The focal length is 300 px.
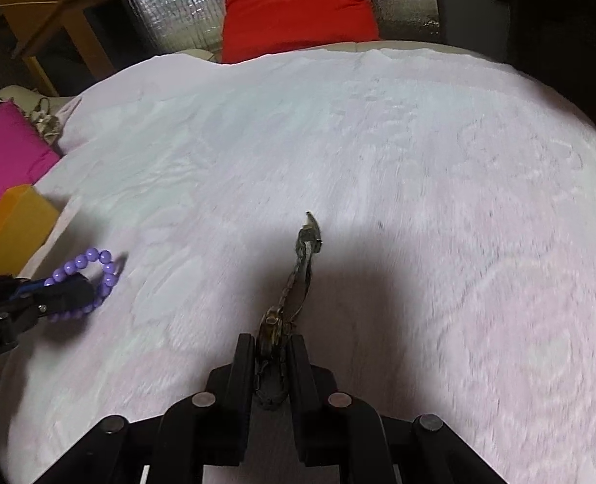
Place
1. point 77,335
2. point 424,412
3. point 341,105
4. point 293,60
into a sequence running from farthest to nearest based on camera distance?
point 293,60, point 341,105, point 77,335, point 424,412

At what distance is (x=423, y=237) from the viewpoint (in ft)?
0.515

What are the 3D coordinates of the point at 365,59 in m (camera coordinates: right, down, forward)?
(0.095, -0.242, 0.337)

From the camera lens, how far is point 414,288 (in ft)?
0.457

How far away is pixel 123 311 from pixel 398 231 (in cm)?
17.7

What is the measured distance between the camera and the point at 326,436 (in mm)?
67

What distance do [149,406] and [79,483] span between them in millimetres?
98

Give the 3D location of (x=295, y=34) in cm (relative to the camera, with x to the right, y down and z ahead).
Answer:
(0.8, -48.9, 58.0)

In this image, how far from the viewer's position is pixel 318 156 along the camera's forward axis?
0.724 ft

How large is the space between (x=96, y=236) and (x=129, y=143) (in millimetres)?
203

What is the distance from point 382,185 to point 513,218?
8.9 centimetres

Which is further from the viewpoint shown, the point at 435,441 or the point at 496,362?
the point at 496,362

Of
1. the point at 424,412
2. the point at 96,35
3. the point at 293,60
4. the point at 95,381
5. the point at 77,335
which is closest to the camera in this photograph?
the point at 424,412

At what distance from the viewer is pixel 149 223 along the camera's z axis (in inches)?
8.35

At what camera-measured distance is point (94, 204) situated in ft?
0.867

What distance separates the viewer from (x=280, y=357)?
11.8 centimetres

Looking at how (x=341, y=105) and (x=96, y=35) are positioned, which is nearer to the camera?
(x=341, y=105)

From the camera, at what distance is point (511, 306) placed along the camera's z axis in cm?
11.9

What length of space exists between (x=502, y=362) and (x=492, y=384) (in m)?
0.012

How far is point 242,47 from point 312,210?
652mm

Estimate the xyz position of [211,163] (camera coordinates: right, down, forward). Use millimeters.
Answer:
(-74, -69, 247)

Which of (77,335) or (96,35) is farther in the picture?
(96,35)

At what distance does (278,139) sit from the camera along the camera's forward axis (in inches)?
9.77
